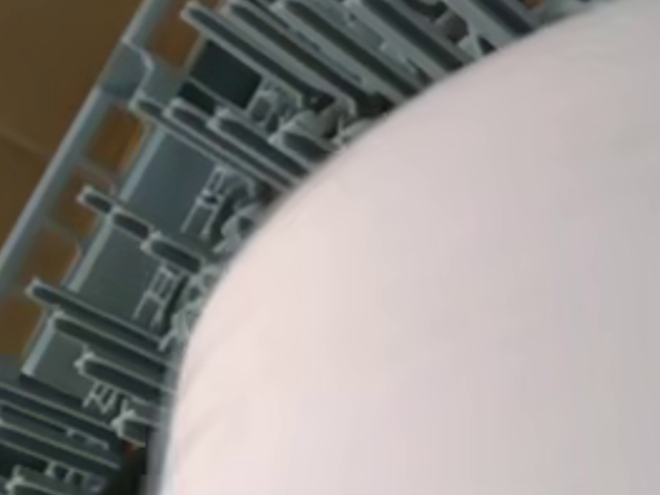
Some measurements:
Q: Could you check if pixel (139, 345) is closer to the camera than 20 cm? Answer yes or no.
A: no
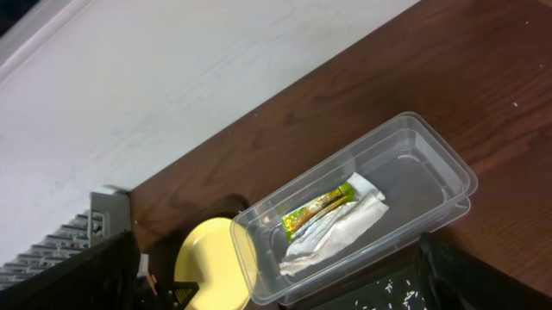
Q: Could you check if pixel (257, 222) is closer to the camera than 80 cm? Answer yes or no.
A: yes
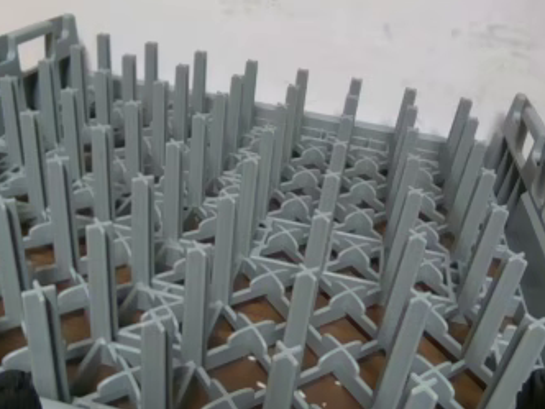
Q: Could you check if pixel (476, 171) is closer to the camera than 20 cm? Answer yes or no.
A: no
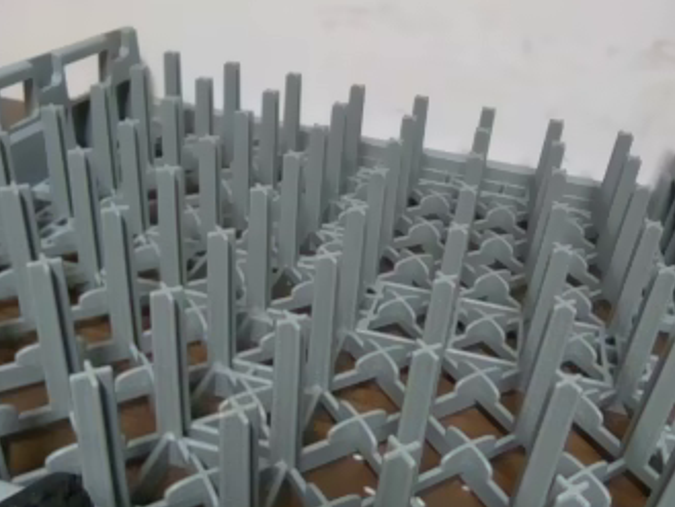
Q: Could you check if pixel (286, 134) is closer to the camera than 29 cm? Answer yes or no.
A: no
